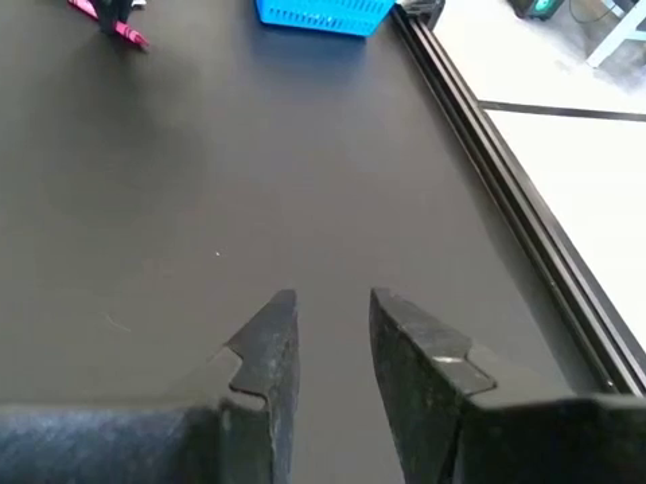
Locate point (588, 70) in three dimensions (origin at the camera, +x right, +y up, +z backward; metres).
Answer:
(1.560, 1.011, -2.673)

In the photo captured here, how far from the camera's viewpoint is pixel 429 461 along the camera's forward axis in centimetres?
7.1

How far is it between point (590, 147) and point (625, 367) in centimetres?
220.1

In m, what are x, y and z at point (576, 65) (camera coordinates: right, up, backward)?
(1.484, 1.040, -2.660)

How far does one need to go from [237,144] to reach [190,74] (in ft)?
0.290

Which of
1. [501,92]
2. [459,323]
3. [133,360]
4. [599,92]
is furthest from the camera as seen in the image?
[599,92]

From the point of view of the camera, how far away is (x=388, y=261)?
1.039ft

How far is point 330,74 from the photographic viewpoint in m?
0.431

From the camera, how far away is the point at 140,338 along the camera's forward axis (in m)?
0.232

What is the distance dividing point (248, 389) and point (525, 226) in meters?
0.353

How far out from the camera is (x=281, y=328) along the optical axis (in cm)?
8.6

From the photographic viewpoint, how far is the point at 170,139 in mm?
319

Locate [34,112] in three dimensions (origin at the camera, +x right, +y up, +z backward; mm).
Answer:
(-206, 93, -294)

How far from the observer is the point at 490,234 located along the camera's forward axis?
36.6cm

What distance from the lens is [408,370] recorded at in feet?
0.257

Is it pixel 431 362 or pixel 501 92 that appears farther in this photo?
pixel 501 92

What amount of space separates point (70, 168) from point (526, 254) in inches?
13.66

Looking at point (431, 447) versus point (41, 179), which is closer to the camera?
point (431, 447)

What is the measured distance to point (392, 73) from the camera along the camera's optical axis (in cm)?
46.6

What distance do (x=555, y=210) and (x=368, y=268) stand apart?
173.6 cm

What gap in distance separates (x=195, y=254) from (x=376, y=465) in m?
0.160

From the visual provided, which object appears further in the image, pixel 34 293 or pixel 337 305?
pixel 337 305

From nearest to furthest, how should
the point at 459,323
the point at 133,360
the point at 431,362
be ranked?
the point at 431,362 < the point at 133,360 < the point at 459,323
